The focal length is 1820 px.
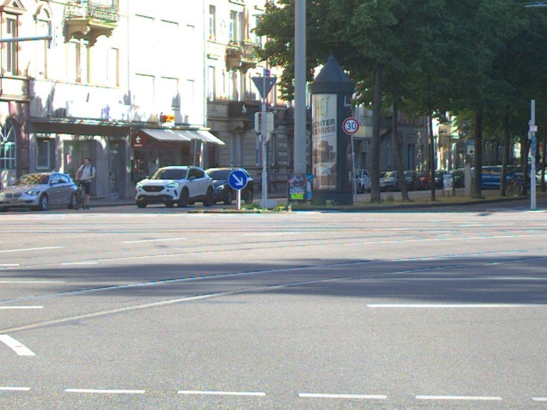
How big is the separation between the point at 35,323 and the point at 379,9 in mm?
51779

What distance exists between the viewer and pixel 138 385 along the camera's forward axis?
37.0 feet

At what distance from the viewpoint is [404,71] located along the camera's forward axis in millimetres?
73606

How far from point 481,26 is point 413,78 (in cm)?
590

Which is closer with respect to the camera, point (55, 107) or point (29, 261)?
point (29, 261)

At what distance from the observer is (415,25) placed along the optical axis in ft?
231

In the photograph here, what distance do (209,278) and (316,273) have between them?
1.45 metres

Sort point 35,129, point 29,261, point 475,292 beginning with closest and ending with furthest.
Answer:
point 475,292 < point 29,261 < point 35,129

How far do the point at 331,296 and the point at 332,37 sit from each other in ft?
171

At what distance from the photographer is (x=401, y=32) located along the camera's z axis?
68.4 metres

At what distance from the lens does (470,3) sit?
229ft

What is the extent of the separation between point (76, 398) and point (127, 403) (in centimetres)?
34

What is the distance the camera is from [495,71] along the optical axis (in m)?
74.5

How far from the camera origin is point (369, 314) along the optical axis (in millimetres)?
16105

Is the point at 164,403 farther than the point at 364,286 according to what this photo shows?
No

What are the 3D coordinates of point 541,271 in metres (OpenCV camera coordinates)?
(3.19, 0.78, 21.66)

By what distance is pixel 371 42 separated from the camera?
67505mm

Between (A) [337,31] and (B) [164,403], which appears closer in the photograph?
(B) [164,403]

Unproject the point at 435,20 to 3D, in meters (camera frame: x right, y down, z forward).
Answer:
(6.16, -6.96, 68.90)

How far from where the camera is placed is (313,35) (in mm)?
61520

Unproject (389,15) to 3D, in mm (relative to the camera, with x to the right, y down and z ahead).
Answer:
(4351, -7051, 67981)

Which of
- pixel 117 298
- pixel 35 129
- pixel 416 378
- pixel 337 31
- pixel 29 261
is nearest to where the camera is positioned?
pixel 416 378

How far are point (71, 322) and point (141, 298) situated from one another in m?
2.40
